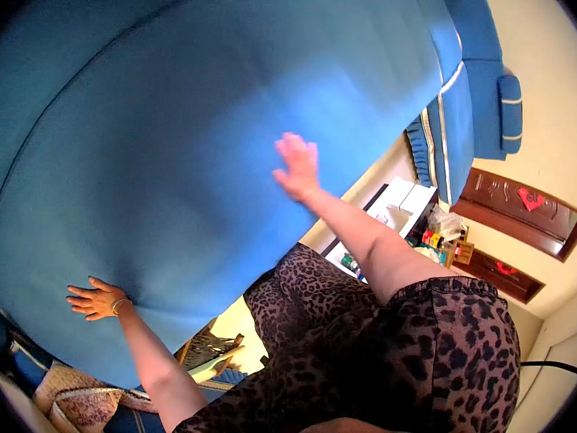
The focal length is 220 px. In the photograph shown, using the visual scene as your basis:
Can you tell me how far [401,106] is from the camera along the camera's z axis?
680 mm

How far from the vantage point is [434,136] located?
1217mm

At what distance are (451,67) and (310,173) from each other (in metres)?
1.42

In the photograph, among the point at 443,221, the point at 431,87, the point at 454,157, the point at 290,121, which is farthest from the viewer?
the point at 454,157

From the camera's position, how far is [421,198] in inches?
46.28

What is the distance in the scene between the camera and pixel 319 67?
19.06 inches

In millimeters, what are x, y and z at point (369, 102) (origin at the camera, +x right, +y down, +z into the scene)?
(259, -358, 598)

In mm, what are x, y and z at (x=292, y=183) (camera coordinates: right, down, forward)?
(10, -78, 516)

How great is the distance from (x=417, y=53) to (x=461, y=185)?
1382 millimetres

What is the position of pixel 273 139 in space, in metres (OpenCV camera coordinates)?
(-0.035, -0.175, 0.483)

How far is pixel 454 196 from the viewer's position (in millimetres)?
1459

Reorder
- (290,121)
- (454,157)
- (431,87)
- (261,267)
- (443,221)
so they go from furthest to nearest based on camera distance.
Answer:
(454,157) > (443,221) > (431,87) > (261,267) > (290,121)

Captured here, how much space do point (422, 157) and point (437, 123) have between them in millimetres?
383

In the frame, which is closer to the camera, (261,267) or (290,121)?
(290,121)

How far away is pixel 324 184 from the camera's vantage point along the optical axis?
23.93 inches

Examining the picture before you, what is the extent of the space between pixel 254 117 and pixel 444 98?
1244mm

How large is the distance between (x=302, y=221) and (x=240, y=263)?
190 millimetres

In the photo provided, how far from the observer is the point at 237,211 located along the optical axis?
481 mm

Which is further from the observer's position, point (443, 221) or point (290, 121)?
point (443, 221)

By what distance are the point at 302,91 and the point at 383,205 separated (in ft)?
3.43

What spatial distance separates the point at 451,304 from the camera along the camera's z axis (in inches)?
5.77

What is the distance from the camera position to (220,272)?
0.52 meters
